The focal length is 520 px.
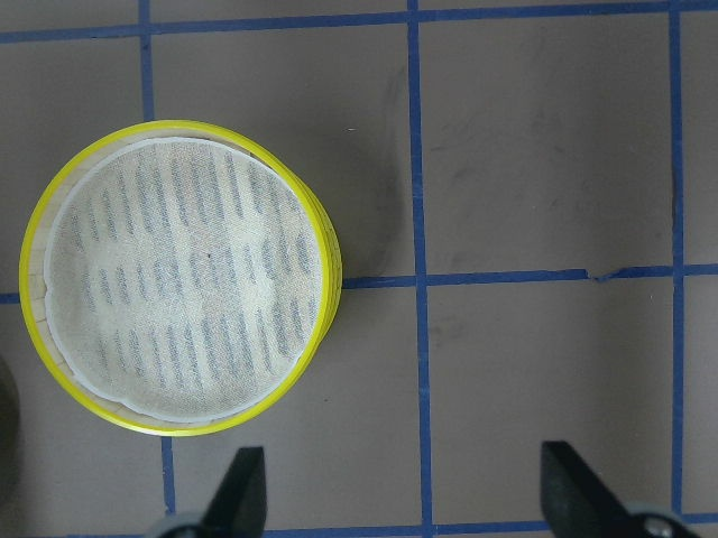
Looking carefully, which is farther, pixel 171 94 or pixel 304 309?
pixel 171 94

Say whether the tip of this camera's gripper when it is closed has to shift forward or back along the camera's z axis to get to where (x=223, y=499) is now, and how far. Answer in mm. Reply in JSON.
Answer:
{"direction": "back", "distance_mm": 40}

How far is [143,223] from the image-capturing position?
390 mm

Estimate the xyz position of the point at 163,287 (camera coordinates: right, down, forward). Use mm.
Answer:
(-154, 17, 395)

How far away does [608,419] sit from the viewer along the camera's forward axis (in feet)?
1.589

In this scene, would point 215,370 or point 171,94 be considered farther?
point 171,94

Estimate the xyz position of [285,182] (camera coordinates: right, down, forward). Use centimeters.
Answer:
(-5.5, -5.7, 35.5)

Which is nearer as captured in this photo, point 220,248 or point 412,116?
point 220,248

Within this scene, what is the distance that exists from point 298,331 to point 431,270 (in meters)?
0.145

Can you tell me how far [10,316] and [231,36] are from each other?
332 millimetres

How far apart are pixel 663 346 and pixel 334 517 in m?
0.347

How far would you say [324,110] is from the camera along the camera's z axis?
18.49 inches

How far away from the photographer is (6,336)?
1.592ft

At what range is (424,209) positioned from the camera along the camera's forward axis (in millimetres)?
474

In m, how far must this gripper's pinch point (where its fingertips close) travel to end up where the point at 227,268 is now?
0.268

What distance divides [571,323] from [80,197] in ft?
1.383

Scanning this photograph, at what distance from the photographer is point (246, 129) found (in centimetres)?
47.2

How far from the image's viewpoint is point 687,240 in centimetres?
47.4

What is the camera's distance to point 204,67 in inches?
18.45

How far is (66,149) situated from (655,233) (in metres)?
0.546

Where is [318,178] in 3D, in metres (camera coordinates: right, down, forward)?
(-0.044, -0.079, 0.473)

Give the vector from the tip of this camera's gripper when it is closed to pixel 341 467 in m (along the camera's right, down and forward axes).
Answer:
(-0.034, 0.131, 0.329)

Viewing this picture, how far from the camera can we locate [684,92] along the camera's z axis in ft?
1.529

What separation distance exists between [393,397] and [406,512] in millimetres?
112

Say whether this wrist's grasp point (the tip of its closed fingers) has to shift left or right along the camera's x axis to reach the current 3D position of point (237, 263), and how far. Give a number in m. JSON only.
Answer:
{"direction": "left", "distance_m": 0.108}
